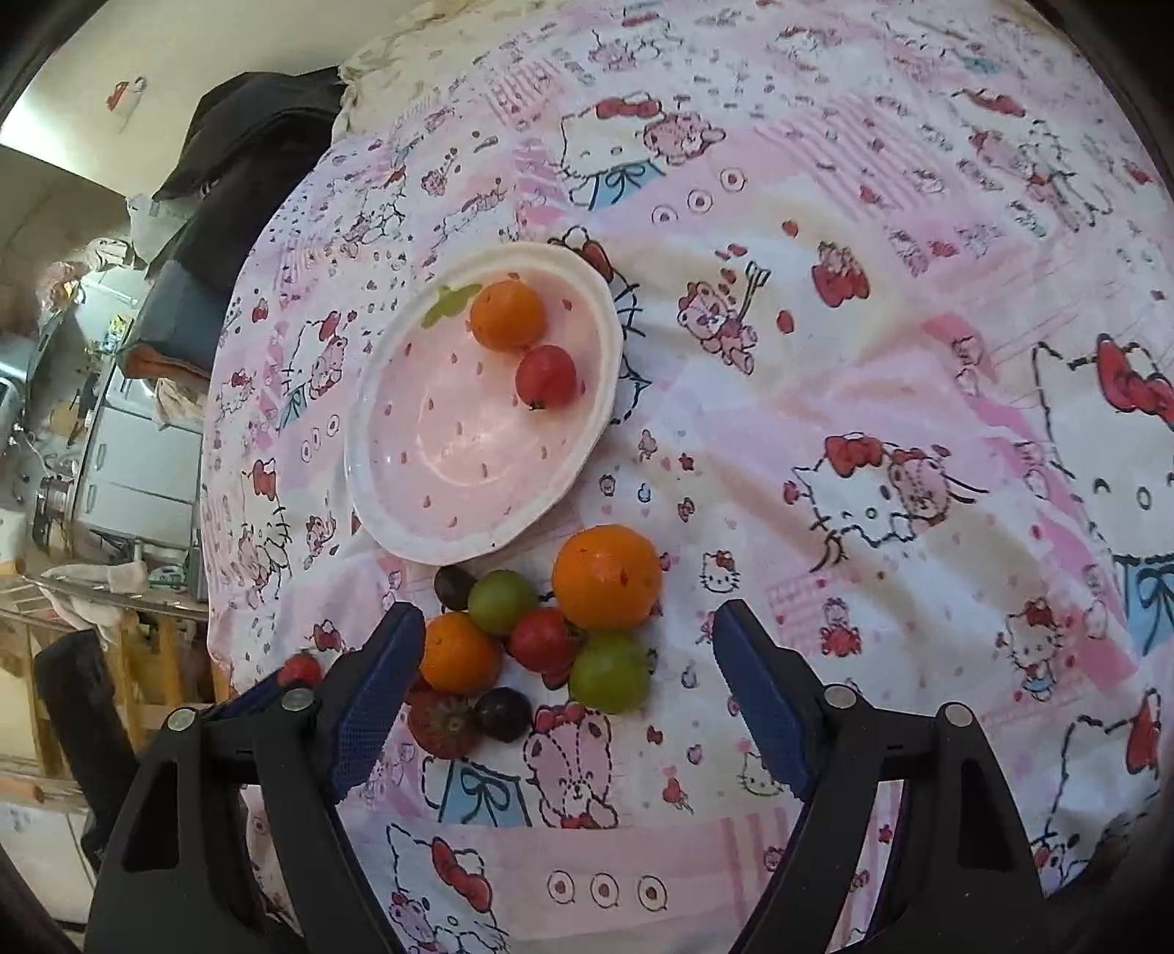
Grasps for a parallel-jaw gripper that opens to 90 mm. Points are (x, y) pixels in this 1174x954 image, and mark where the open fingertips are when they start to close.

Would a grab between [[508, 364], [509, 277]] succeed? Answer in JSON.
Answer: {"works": true}

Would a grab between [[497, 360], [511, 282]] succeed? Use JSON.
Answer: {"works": true}

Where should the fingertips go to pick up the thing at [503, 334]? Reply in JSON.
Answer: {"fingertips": [[500, 368], [513, 274]]}

